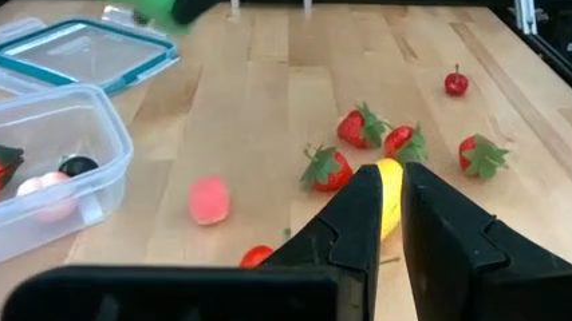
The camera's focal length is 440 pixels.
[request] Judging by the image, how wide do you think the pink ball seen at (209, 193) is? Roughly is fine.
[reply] ~3 cm.
